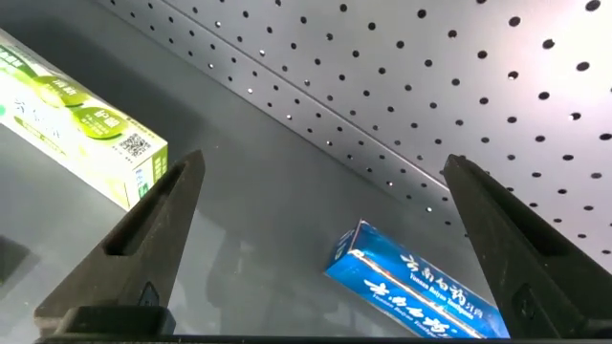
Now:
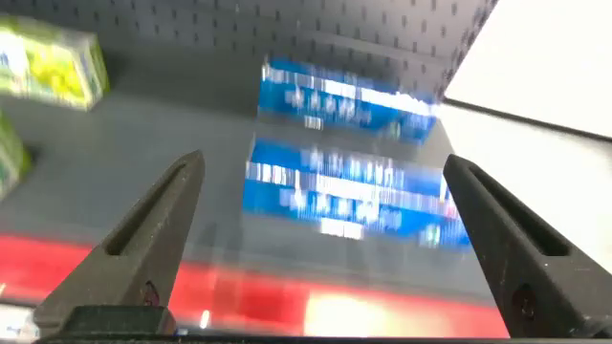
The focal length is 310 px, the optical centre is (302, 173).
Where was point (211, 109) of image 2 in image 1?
[268, 258]
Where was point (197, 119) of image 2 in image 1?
[246, 273]
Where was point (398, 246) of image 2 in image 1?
out of view
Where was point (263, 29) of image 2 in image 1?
[365, 156]
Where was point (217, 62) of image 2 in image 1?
[298, 177]
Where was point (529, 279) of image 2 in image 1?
on the gripper
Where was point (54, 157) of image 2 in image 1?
hidden
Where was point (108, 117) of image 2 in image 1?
hidden
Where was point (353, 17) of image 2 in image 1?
hidden
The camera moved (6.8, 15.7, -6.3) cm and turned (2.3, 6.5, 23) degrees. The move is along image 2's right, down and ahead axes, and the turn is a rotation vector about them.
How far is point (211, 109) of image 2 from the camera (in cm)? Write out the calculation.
Same point in image 1: (268, 258)
Lens distortion: small
Corrected for the turn = (268, 258) rotated by (-2.3, -6.5, -23) degrees = (272, 286)
Parallax in y = 286 − 109 = 177 px
Pixels from centre = 286 − 173 = 113 px
Depth = (focal length × move down − pixels from centre × move ahead) / parallax = (310 × 15.7 − 113 × (-6.3)) / 177 = (4867 − (-711.9)) / 177 = 5578.9 / 177 = 31.5 cm
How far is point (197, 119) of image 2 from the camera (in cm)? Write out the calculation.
Same point in image 1: (246, 273)
Lens distortion: small
Corrected for the turn = (246, 273) rotated by (-2.3, -6.5, -23) degrees = (257, 310)
Parallax in y = 310 − 119 = 191 px
Pixels from centre = 310 − 173 = 137 px
Depth = (focal length × move down − pixels from centre × move ahead) / parallax = (310 × 15.7 − 137 × (-6.3)) / 191 = (4867 − (-863.1)) / 191 = 5730.1 / 191 = 30.0 cm
